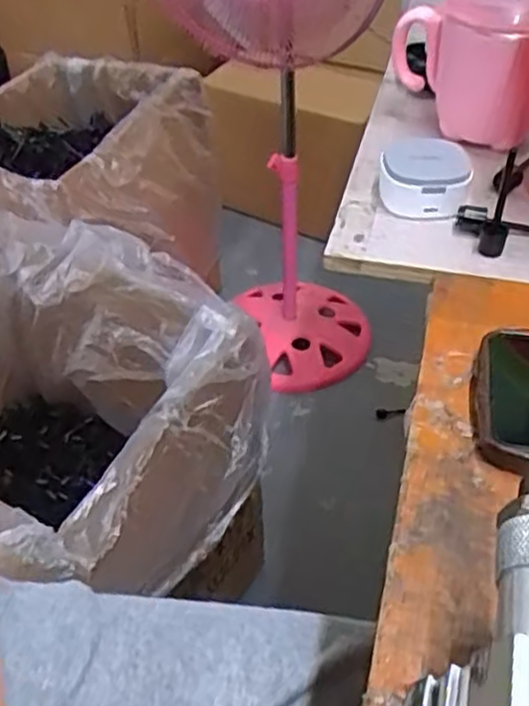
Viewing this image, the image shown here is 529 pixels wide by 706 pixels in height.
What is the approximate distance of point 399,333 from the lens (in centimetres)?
161.5

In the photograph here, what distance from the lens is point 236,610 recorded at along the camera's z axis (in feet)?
1.512

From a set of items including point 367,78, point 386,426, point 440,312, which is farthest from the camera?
point 367,78

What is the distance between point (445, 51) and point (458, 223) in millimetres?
151

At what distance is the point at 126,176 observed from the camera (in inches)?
45.15

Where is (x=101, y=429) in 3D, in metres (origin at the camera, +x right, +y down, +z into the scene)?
(-0.228, 0.107, 1.046)

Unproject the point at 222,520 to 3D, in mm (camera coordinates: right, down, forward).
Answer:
(-45, 175, 789)

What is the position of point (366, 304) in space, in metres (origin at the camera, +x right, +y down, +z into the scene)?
(0.219, -0.103, 1.621)

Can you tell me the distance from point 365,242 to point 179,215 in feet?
2.988

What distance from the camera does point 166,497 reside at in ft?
2.145

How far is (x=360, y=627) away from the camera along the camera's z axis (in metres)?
0.452

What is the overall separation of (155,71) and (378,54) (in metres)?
0.446

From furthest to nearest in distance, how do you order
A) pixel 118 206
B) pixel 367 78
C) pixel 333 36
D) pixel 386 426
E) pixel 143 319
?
pixel 367 78 > pixel 386 426 > pixel 118 206 > pixel 333 36 > pixel 143 319

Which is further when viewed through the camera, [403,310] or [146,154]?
[403,310]

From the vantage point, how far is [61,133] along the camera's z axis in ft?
4.407

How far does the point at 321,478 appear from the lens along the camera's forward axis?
1208mm

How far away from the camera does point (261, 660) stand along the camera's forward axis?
42.1 cm

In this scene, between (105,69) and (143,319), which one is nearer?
(143,319)

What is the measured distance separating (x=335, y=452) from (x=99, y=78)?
0.795 meters

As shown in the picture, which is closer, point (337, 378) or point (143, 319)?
point (143, 319)

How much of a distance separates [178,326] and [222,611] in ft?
1.325

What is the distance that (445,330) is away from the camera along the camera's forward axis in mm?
381

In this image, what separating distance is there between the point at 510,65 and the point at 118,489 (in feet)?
1.421
